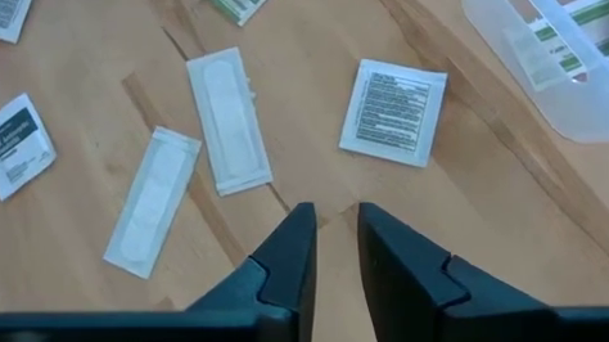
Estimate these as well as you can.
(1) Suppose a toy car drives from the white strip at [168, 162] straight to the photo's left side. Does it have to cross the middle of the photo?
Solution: no
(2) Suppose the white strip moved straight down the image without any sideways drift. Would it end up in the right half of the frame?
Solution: no
